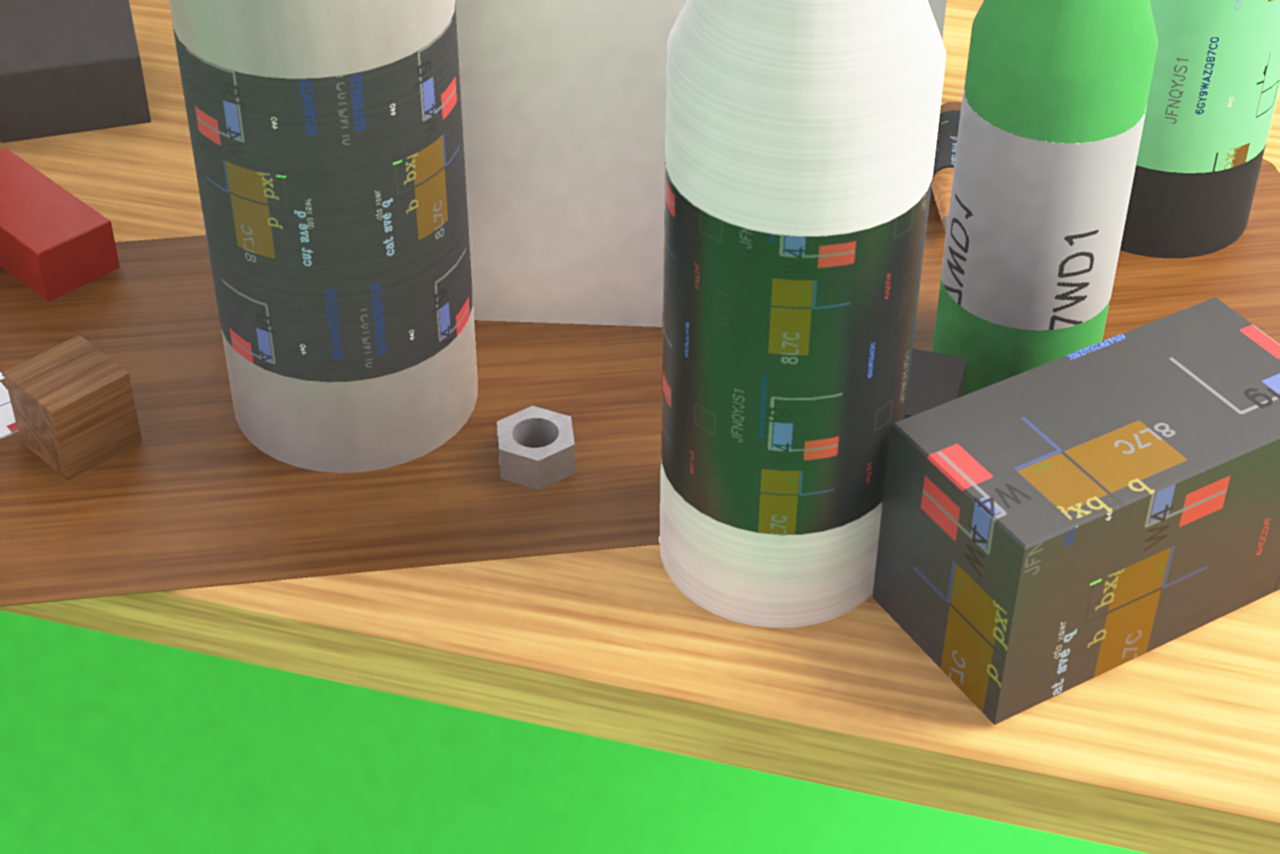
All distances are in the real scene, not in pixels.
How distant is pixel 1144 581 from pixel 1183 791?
0.206 ft

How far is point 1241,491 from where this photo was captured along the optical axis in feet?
1.996

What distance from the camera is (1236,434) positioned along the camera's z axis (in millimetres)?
602

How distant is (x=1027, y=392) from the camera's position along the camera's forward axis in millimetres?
617

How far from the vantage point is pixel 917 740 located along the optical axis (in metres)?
0.609

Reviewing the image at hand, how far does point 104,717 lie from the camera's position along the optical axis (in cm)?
143.4

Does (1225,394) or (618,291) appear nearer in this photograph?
(1225,394)

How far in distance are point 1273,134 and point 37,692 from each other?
0.966m

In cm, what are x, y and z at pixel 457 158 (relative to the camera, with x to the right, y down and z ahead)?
(-5.9, -8.7, 65.9)

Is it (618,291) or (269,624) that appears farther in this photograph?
(618,291)

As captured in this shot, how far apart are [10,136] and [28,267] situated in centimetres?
11.5

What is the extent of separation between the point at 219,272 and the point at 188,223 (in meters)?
0.158

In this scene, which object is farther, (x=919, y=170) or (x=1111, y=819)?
(x=1111, y=819)

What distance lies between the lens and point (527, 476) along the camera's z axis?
69.1cm

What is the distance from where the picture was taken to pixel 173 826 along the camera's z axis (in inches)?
53.53

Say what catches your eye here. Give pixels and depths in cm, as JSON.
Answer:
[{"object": "nut", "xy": [536, 447], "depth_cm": 71.1}, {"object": "block", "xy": [50, 232], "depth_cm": 77.2}]

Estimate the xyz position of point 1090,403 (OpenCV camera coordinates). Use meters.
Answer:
(0.136, -0.007, 0.613)

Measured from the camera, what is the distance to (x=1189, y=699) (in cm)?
62.1
